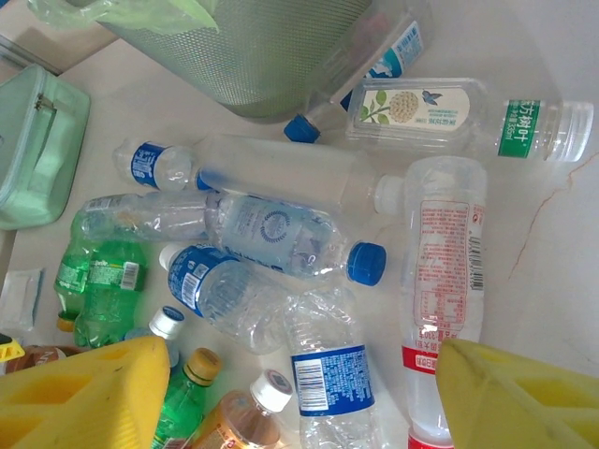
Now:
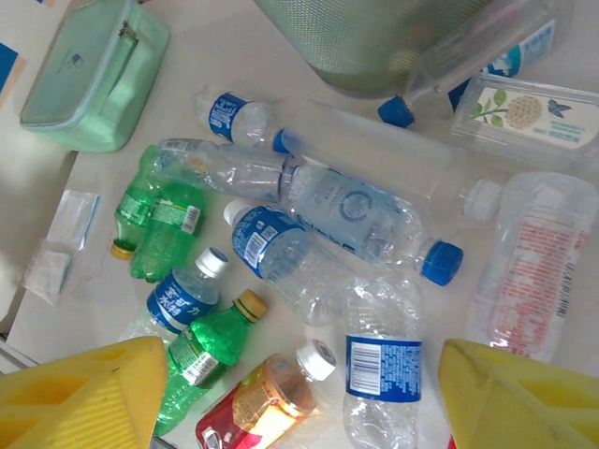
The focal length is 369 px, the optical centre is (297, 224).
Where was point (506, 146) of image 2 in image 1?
[397, 140]
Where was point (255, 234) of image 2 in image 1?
[187, 275]
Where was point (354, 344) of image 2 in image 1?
[297, 363]
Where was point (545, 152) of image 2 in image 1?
[430, 138]
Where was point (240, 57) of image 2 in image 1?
[158, 107]
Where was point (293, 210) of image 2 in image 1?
[220, 243]
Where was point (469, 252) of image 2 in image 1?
[392, 247]
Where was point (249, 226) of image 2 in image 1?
[181, 268]
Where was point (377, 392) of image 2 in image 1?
[326, 407]
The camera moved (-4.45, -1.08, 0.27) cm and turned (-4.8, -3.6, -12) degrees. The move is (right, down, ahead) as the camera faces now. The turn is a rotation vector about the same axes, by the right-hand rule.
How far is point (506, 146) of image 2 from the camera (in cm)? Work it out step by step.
Match in image 1: (397, 140)
Lens distortion: small
Without the rotation = (397, 140) rotated by (4.8, 3.6, 12) degrees = (444, 131)
Disparity in x = 444 - 506 = -62 px
Pixels from centre = 444 - 297 = 147 px
Depth = (focal length * move right - pixels from centre * move ahead) / disparity = (369 * (-4.45) - 147 * 0.27) / (-62) = (-1642.05 - 39.69) / (-62) = -1681.74 / (-62) = 27.1 cm
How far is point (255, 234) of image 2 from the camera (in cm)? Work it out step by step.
Match in image 1: (187, 275)
Lens distortion: small
Without the rotation = (187, 275) rotated by (4.8, 3.6, 12) degrees = (207, 222)
Disparity in x = 207 - 255 = -48 px
Pixels from centre = 207 - 297 = -90 px
Depth = (focal length * move right - pixels from centre * move ahead) / disparity = (369 * (-4.45) - (-90) * 0.27) / (-48) = (-1642.05 - (-24.3)) / (-48) = -1617.75 / (-48) = 33.7 cm
